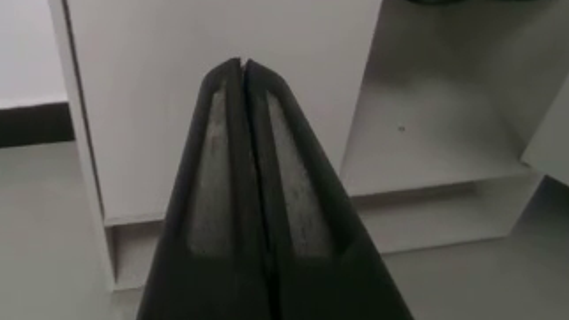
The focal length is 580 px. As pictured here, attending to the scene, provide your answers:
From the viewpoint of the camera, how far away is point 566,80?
25.41 inches

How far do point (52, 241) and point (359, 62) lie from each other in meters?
0.482

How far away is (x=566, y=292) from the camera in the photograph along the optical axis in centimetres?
79.7

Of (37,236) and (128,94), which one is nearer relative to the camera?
(128,94)

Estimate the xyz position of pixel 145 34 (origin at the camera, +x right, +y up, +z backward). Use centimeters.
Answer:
(-10.4, 9.4, -41.5)

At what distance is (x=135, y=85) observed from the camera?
0.447 meters

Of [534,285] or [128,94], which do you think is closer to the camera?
[128,94]

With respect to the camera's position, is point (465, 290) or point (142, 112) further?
point (465, 290)

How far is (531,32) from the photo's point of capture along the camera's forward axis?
27.91 inches

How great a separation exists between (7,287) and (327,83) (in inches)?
19.01

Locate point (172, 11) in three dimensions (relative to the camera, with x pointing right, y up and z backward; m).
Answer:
(-0.082, 0.109, -0.409)

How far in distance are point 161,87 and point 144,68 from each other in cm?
2.6

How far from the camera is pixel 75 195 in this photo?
78.9 cm

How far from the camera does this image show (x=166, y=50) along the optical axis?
1.419 ft

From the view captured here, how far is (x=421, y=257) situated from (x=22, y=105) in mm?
589

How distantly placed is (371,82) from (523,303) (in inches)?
12.90

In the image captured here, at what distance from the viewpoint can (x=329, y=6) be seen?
45.3 centimetres

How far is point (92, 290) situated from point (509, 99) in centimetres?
57.5

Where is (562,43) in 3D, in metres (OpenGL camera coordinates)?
(0.297, 0.128, -0.662)

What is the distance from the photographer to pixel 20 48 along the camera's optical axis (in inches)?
28.51

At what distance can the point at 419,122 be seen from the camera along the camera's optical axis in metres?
0.751
